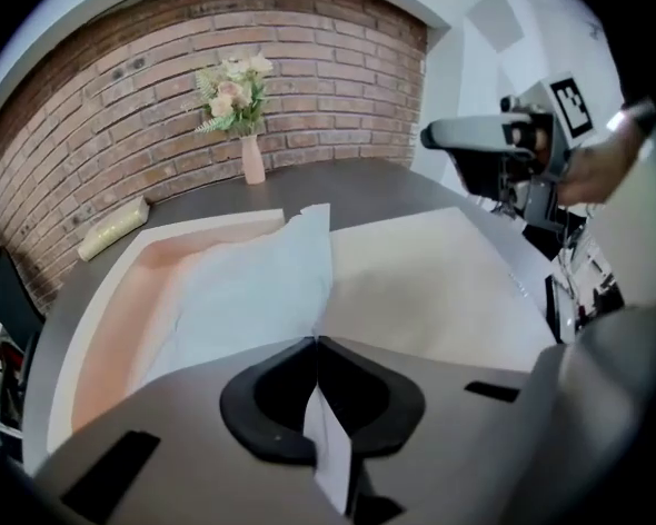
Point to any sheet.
(254, 291)
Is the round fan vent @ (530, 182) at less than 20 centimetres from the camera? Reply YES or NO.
No round fan vent in this image
